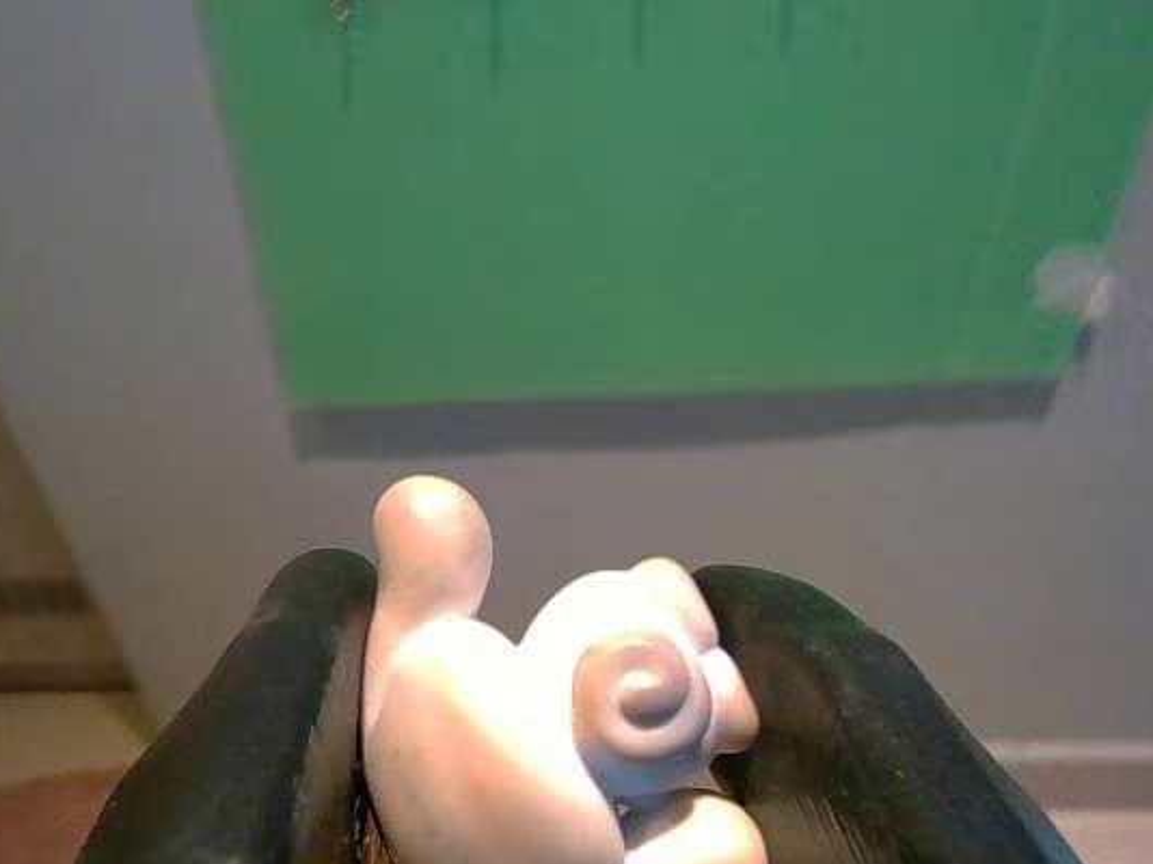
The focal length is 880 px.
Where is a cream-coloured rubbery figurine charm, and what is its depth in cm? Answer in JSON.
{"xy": [534, 765], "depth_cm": 6.8}
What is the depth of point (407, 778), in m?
0.071
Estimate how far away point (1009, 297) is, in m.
0.612
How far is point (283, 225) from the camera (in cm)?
63.5
